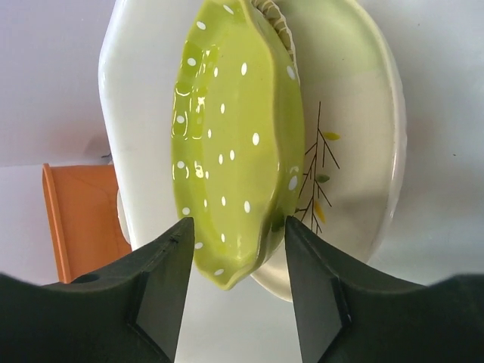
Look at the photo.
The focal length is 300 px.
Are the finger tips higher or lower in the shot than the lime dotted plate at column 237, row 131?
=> lower
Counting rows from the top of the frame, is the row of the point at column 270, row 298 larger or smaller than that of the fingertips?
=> larger
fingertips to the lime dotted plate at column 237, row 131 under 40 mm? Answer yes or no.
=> no
